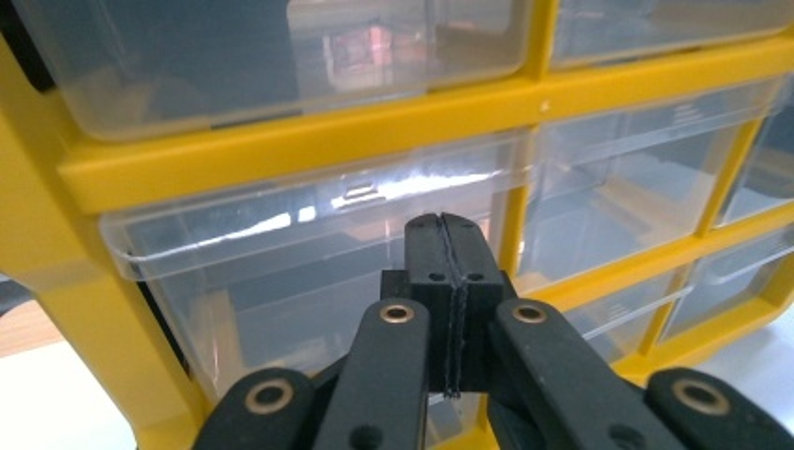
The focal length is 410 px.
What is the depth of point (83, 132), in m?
0.09
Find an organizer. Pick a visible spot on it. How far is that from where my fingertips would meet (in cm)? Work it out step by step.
Where the fingertips would meet: at (432, 252), depth ~ 11.4 cm
Organizer: at (173, 66), depth ~ 8.6 cm
Ahead = object depth - fingertip depth = 8.6 - 11.4 = -2.8 cm
Right of the fingertips ~ -5.8 cm
Down from the fingertips ~ -4.1 cm
Straight-line distance = sqrt(ahead**2 + right**2 + down**2) = sqrt((-2.8)**2 + (-5.8)**2 + (-4.1)**2) = 7.6 cm
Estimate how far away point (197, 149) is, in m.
0.09
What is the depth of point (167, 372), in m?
0.11
